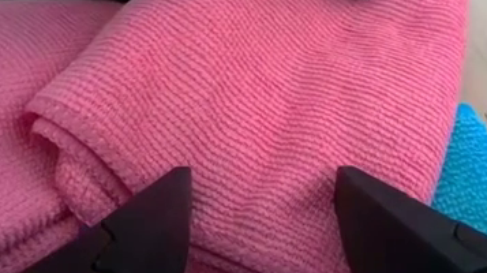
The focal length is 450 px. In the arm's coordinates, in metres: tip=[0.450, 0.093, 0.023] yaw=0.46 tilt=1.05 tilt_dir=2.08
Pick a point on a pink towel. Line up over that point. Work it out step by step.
Pink towel: at (246, 93)
Where the gripper would land: (270, 184)
Gap right in the picture ~ -0.005 m
Gap up in the picture ~ 0.021 m
Picture right, in the arm's axes = (cos(yaw), sin(yaw)) = (cos(0.46), sin(0.46)) = (0.896, 0.444)
Picture up, in the arm's axes = (-sin(yaw), cos(yaw)) = (-0.444, 0.896)
Move = gap right * picture right + gap up * picture up = -0.005 * (0.896, 0.444) + 0.021 * (-0.444, 0.896) = (-0.014, 0.017) m
New position = tip + move = (0.450, 0.093) + (-0.014, 0.017) = (0.436, 0.110) m
Distance to move = sqrt((-0.014)**2 + 0.017**2) = 0.022 m
Already lined up (within 0.02 m)? 0.022 >= 0.02, so no
